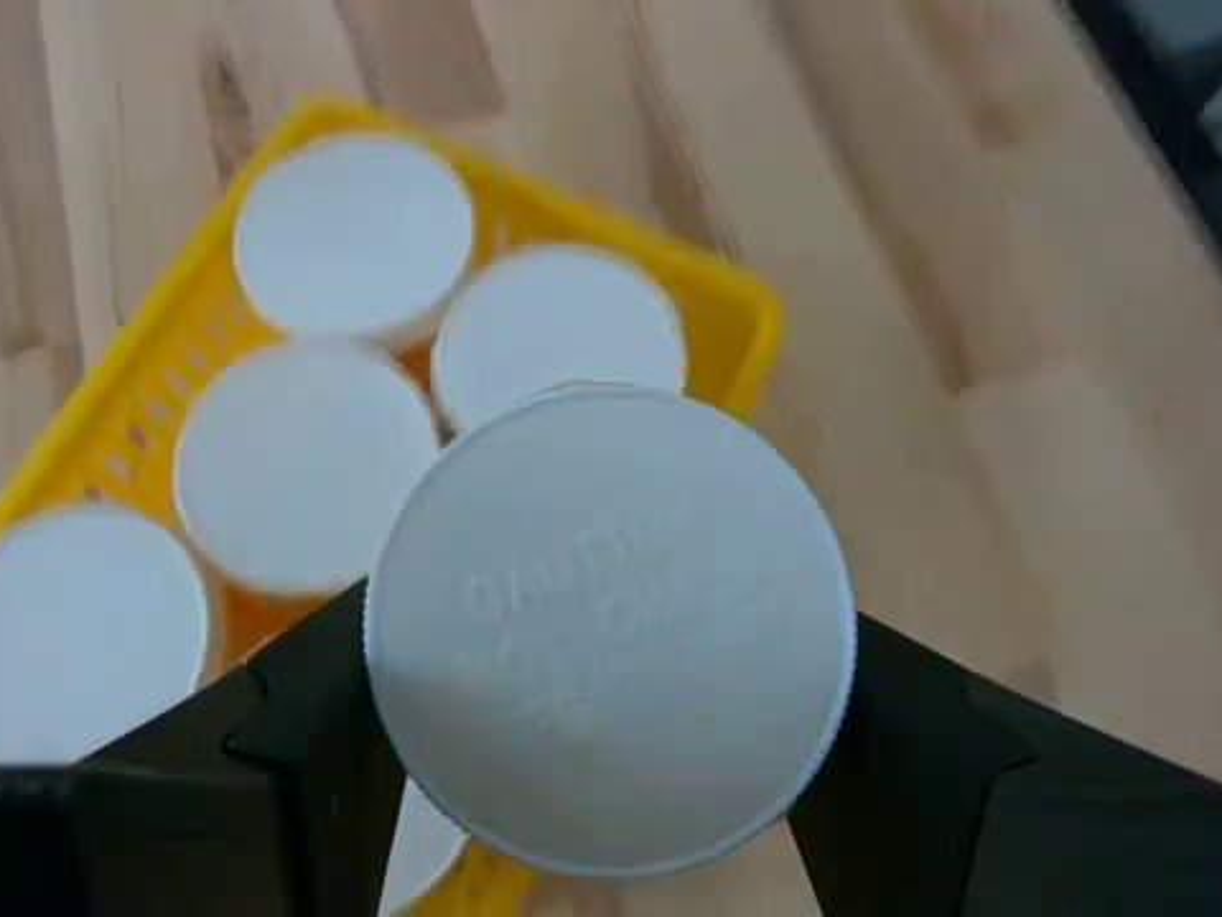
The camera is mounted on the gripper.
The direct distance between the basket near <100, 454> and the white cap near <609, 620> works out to 118 mm.
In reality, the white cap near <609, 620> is 44 mm wide.
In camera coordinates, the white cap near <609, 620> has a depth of 74 mm.
